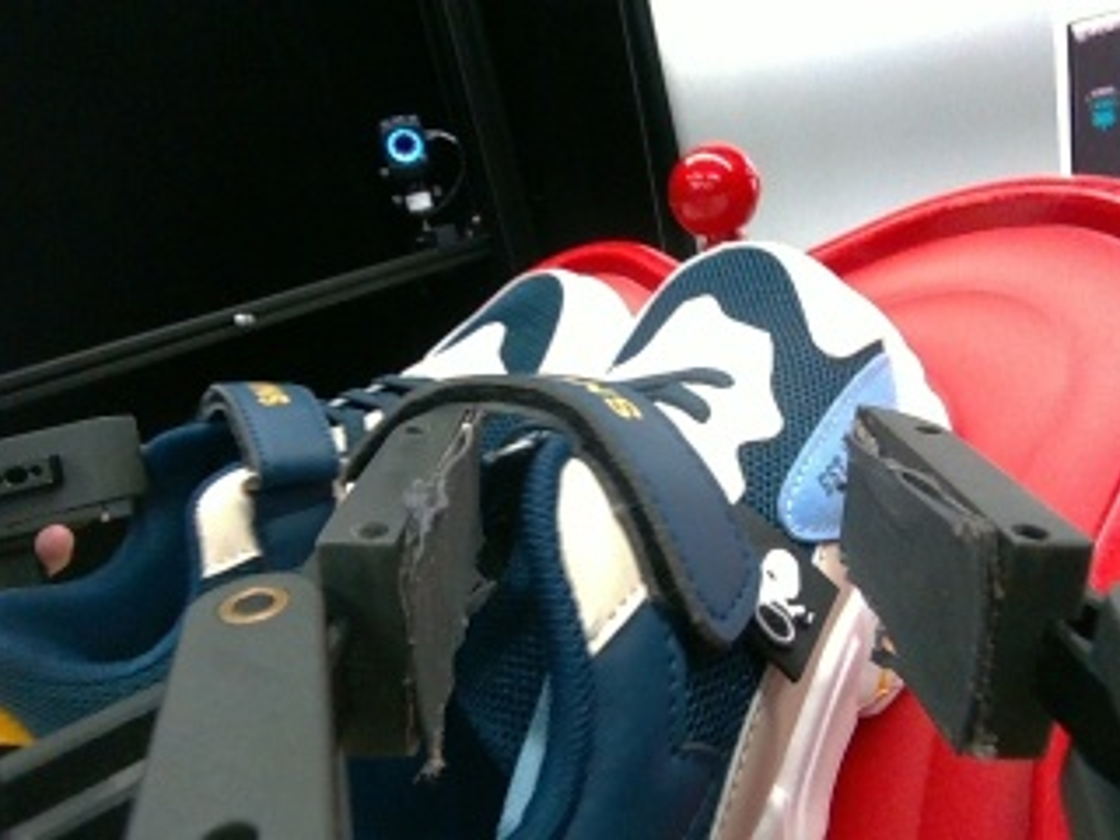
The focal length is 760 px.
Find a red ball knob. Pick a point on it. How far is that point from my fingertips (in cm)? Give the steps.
Where the fingertips would meet: pixel (656, 476), depth ≈ 11.2 cm
Red ball knob: pixel (715, 176), depth ≈ 25.6 cm
Forward = object depth − fingertip depth = 25.6 − 11.2 = 14.4 cm
Right of the fingertips ≈ 3.2 cm
Down from the fingertips ≈ -9.0 cm
Straight-line distance = √(forward² + right² + down²) = √(14.4² + 3.2² + (-9.0)²) = 17.3 cm
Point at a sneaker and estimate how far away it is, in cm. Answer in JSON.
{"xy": [54, 649], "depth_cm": 18.4}
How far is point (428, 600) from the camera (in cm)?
7.9
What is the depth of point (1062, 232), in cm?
20.5
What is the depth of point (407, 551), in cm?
7.4
